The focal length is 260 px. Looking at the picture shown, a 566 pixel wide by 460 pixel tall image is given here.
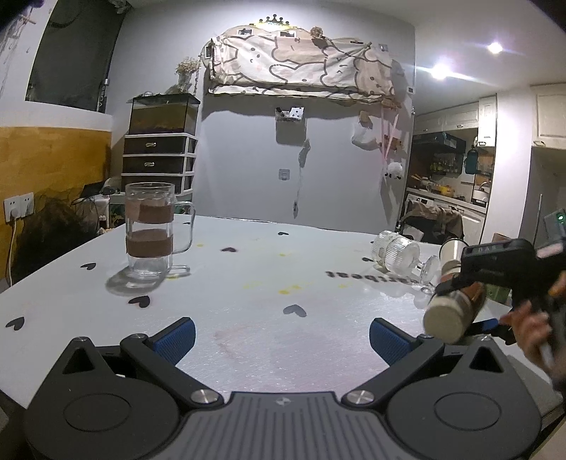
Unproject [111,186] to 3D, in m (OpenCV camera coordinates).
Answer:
(-0.860, -0.360, 1.088)

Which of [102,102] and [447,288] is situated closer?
[447,288]

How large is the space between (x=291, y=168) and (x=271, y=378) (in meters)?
1.209

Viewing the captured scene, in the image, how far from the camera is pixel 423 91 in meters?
2.023

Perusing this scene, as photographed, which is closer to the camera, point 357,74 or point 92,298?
point 92,298

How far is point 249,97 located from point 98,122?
836mm

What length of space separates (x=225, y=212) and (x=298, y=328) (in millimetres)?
1150

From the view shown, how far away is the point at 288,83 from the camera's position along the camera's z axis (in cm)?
109.1

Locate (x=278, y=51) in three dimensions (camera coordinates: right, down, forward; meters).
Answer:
(-0.020, -1.054, 1.039)

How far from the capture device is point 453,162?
8.777ft

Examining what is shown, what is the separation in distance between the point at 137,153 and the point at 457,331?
129.0 cm

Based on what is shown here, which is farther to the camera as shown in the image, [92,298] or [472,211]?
[472,211]

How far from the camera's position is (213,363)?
21.5 centimetres

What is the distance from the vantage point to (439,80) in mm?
1627

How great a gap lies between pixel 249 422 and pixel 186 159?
1.240 metres

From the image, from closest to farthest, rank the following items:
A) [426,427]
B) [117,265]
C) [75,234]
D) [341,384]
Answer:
[426,427] < [341,384] < [117,265] < [75,234]

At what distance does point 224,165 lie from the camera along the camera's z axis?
1.268m

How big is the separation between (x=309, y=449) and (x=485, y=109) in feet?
8.968

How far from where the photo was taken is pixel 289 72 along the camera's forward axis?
1.074m

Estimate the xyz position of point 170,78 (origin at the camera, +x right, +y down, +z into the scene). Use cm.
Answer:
(-60.3, -97.0, 107.9)

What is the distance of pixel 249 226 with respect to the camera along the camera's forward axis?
69.3 centimetres

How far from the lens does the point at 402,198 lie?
1329mm

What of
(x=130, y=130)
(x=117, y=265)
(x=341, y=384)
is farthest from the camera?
(x=130, y=130)
